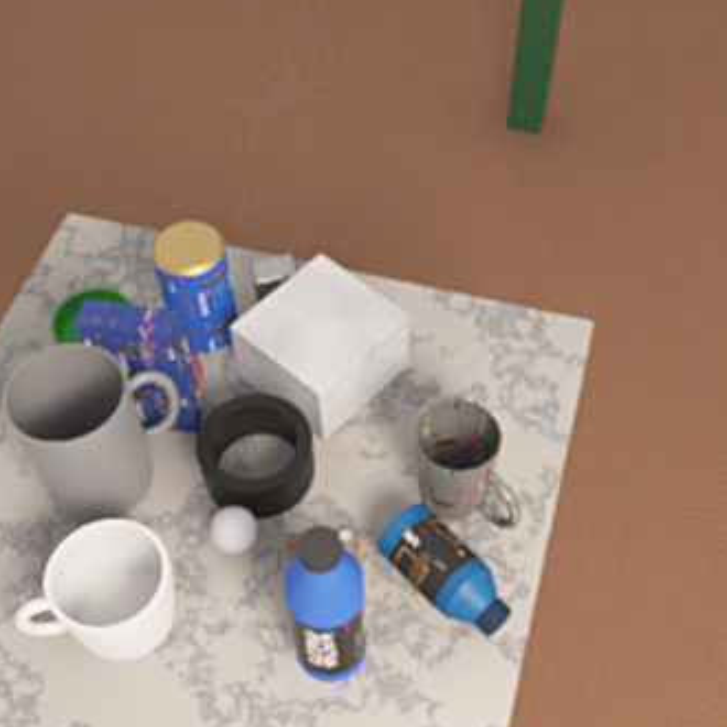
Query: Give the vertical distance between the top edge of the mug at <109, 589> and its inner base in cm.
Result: 6.9
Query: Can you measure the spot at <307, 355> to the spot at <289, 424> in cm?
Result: 6.3
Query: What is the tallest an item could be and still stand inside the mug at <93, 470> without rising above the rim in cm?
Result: 12.4
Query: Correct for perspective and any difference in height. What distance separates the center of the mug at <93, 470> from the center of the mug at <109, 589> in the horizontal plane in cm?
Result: 14.0
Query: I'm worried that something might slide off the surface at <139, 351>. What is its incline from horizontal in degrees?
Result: 90
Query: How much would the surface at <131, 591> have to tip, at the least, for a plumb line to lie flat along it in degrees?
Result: 90
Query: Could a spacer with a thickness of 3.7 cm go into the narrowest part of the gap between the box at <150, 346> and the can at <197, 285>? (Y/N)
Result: Y
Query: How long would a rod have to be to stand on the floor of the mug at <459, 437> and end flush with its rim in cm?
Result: 9.2
